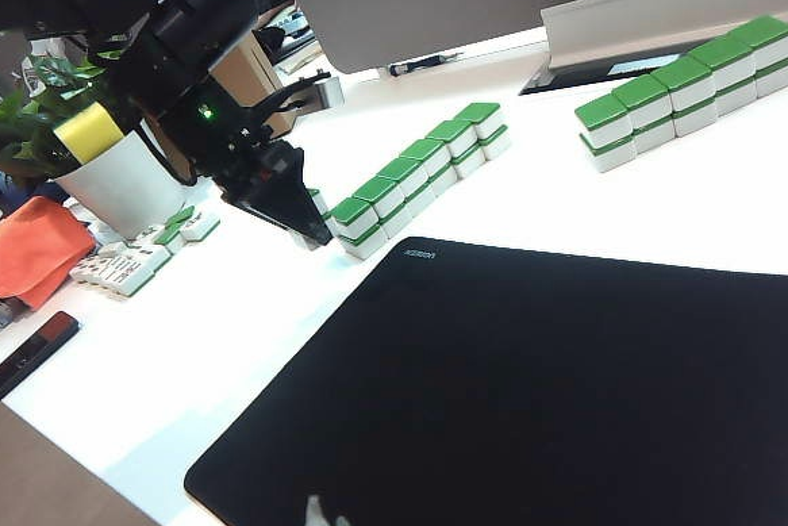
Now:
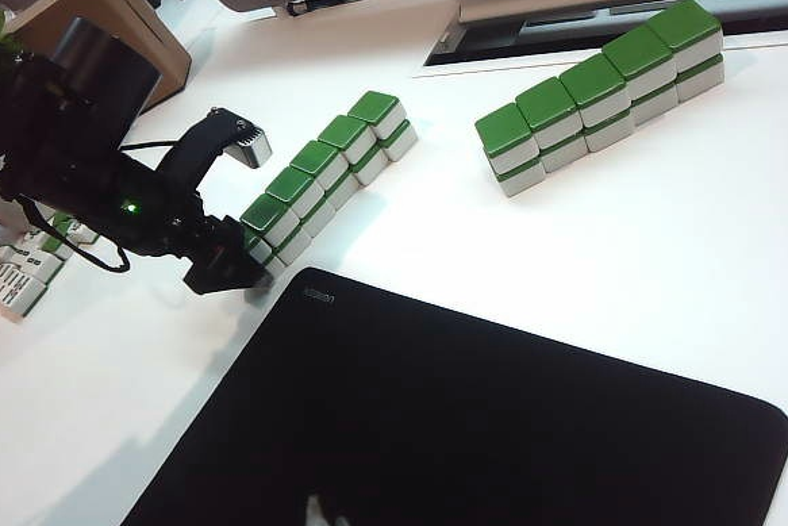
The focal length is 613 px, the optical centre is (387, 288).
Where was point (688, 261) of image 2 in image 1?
[775, 200]
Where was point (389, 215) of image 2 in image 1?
[487, 196]
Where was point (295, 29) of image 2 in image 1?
[393, 85]
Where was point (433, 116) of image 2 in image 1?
[527, 128]
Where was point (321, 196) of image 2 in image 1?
[425, 180]
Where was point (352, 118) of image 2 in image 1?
[457, 120]
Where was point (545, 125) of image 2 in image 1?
[639, 105]
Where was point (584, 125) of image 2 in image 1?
[674, 108]
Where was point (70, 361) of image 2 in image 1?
[175, 324]
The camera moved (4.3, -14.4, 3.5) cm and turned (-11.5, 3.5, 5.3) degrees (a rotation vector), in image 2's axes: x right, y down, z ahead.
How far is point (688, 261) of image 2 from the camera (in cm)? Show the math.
Match in image 1: (775, 200)
Lens distortion: small
Without the rotation = (775, 200) rotated by (11.5, -3.5, -5.3) degrees = (729, 39)
Parallax in y = 39 - 261 = -222 px
Pixels from centre = 39 - 288 = -249 px
Depth = (focal length * move down - pixels from centre * move ahead) / parallax = (613 * (-14.4) - (-249) * 3.5) / (-222) = (-8827.2 - (-871.5)) / (-222) = -7955.7 / (-222) = 35.8 cm
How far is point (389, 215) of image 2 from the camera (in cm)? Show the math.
Match in image 1: (487, 196)
Lens distortion: small
Without the rotation = (487, 196) rotated by (11.5, -3.5, -5.3) degrees = (438, 58)
Parallax in y = 58 - 215 = -157 px
Pixels from centre = 58 - 288 = -230 px
Depth = (focal length * move down - pixels from centre * move ahead) / parallax = (613 * (-14.4) - (-230) * 3.5) / (-157) = (-8827.2 - (-805)) / (-157) = -8022.2 / (-157) = 51.1 cm
